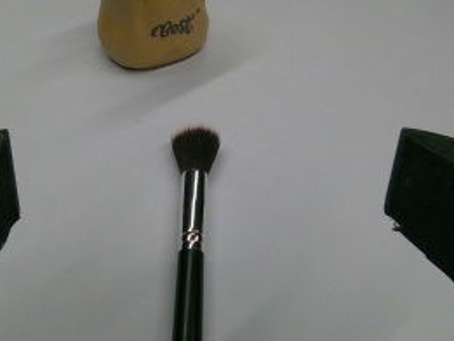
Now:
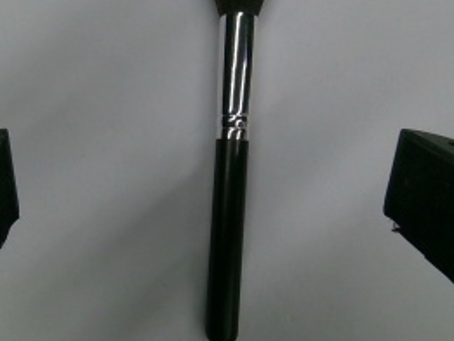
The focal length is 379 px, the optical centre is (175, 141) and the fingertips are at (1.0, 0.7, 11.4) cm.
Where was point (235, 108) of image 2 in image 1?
[193, 228]
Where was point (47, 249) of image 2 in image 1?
out of view
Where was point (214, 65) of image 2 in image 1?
[176, 205]
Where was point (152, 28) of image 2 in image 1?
[132, 183]
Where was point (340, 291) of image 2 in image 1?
out of view
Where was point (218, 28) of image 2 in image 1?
[179, 182]
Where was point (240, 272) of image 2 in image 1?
out of view
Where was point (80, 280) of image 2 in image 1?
out of view
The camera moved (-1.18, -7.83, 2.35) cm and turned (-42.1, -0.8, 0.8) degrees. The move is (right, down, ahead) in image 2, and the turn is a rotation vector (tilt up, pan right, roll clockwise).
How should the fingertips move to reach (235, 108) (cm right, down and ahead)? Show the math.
Same point in image 1: (193, 228)
Lens distortion: small
Without the rotation = (193, 228) rotated by (42.1, 0.8, -0.8) degrees = (200, -71)
Disparity in y = -71 - 108 = -179 px
Pixels from centre = -71 - 141 = -212 px
Depth = (focal length * move down - pixels from centre * move ahead) / disparity = (379 * (-7.83) - (-212) * 2.35) / (-179) = (-2967.57 - (-498.2)) / (-179) = -2469.37 / (-179) = 13.8 cm
Right of the camera = (x - centre x) * depth / focal length = (235 - 175) * 13.8 / 379 = 2.2 cm
Down from the camera = (y - centre y) * depth / focal length = (108 - 141) * 13.8 / 379 = -1.2 cm
From the fingertips = (right, down, depth) - fingertips = (2.2, -1.2, 13.8) - (1.0, 0.7, 11.4) = (1.2, -1.9, 2.4) cm
Between the fingers? no
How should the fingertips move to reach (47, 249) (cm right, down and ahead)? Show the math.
Same point in image 1: out of view, so can't triangulate
Depth: about 13.9 cm
Right of the camera = (x - centre x) * depth / focal length = (47 - 175) * 13.9 / 379 = -4.7 cm
Down from the camera = (y - centre y) * depth / focal length = (249 - 141) * 13.9 / 379 = 4.0 cm
From the fingertips = (right, down, depth) - fingertips = (-4.7, 4.0, 13.9) - (1.0, 0.7, 11.4) = (-5.7, 3.3, 2.5) cm
Between the fingers? no
